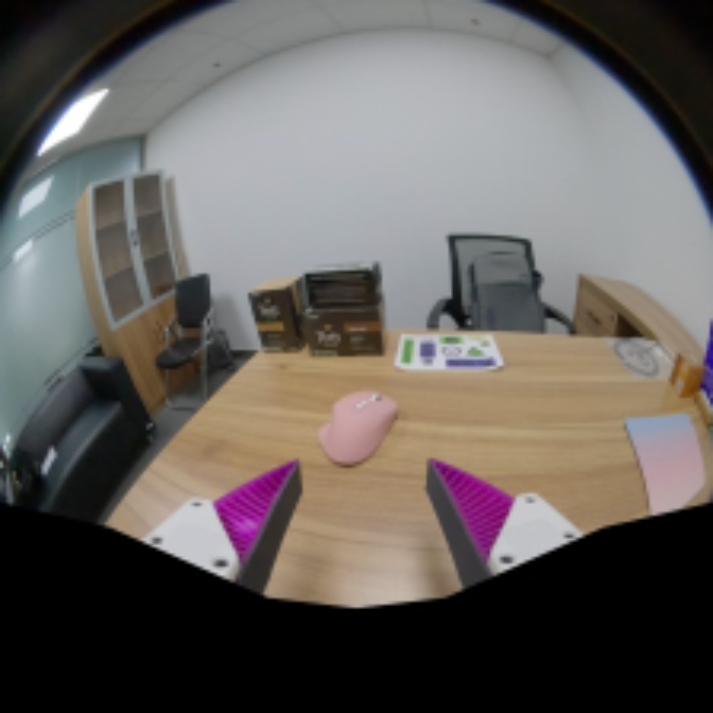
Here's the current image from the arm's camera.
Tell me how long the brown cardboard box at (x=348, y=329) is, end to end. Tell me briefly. Looks like 15.6 cm.
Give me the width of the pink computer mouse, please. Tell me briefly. It's about 6.8 cm across.
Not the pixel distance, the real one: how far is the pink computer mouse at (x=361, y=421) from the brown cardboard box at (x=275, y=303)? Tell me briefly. About 32.8 cm apart.
